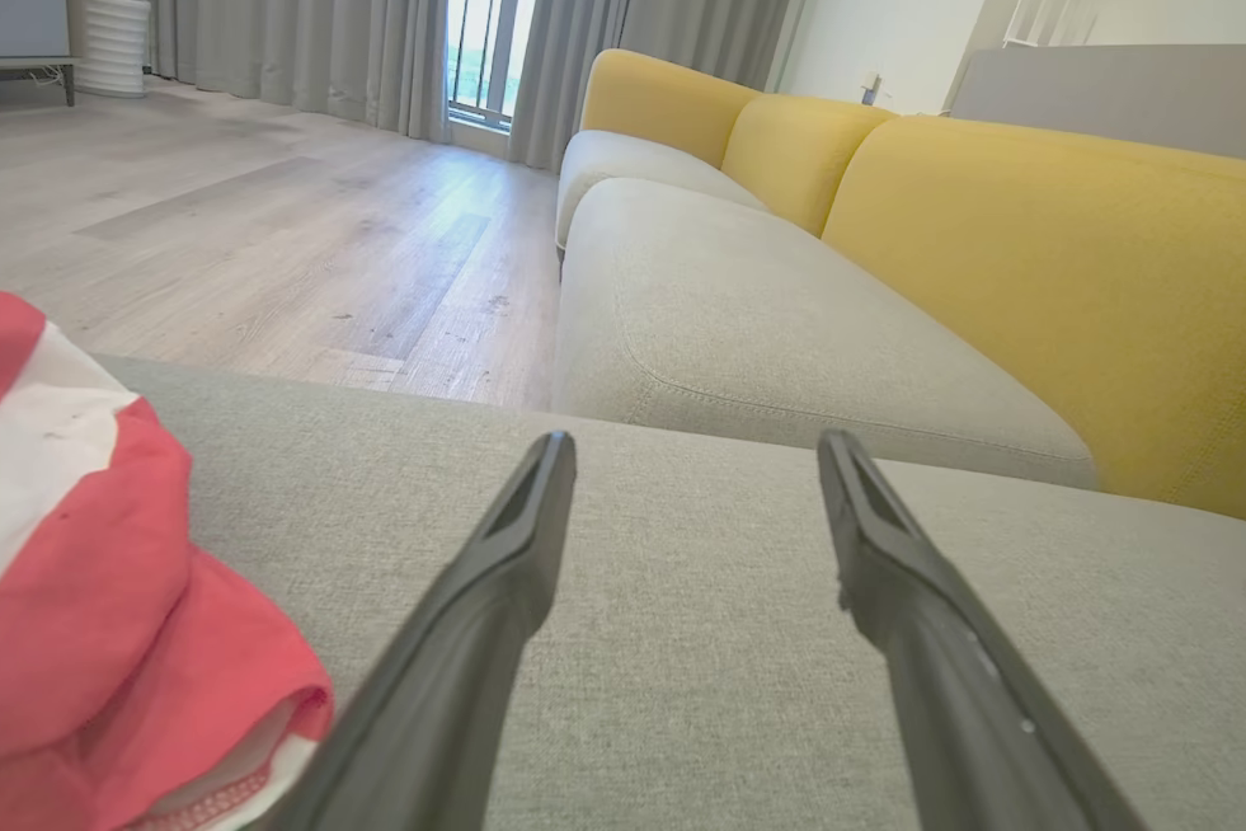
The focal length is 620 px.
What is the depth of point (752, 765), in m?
0.175
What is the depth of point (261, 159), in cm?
202.5
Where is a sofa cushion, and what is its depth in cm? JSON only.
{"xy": [734, 337], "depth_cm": 60.0}
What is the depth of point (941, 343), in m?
0.789
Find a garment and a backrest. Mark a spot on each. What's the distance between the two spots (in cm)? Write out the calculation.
Garment: at (108, 686), depth ≈ 13.0 cm
Backrest: at (1231, 305), depth ≈ 61.4 cm
Difference across the image ≈ 69.5 cm
Depth difference = 61.4 - 13.0 = 48.4 cm
Distance = sqrt(difference across the image^2 + depth difference^2) = sqrt(69.5^2 + 48.4^2) = 84.7 cm
